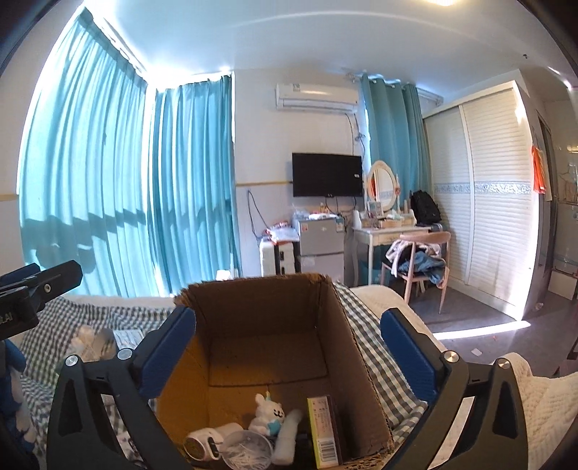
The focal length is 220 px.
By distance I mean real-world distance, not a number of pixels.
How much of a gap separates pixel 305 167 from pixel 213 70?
152.7 cm

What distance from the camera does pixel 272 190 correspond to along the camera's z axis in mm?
2116

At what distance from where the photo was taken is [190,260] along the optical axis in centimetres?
218.1

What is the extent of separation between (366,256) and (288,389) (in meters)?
1.849

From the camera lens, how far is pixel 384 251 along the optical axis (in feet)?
6.123

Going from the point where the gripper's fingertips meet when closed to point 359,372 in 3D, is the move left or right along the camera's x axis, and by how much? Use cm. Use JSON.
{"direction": "right", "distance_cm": 8.1}

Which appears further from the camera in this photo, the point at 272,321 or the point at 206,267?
the point at 206,267

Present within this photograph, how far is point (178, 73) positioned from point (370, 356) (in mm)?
2776

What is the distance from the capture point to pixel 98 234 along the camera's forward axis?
3.528 ft

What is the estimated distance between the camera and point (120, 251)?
1423mm

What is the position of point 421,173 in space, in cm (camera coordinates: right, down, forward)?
(157.9, -81.6, 222.4)

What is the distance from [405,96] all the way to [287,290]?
2.951m

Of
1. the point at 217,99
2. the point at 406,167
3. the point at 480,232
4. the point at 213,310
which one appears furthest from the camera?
the point at 406,167

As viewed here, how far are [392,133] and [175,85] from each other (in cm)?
252.8

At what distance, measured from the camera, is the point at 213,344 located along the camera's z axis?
1.240 ft

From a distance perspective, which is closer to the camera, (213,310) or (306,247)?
(213,310)

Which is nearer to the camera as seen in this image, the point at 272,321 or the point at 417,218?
the point at 272,321

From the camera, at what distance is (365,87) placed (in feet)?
6.507

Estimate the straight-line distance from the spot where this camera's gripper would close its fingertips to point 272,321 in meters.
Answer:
0.270

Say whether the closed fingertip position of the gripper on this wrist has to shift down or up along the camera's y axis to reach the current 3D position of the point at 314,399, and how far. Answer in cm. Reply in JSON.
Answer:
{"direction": "down", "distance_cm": 16.4}

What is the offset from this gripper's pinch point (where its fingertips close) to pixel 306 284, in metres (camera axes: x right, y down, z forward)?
(0.028, 0.028, 0.209)

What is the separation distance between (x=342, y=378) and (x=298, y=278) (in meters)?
0.163

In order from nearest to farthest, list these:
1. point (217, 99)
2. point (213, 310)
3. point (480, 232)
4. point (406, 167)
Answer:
point (213, 310)
point (480, 232)
point (217, 99)
point (406, 167)

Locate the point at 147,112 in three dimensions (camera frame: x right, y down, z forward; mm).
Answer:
(-1489, -1385, 1729)

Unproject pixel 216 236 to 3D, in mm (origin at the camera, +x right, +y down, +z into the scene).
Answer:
(-723, -63, 2178)

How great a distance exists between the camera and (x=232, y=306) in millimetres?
344

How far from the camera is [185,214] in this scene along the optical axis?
2100 mm
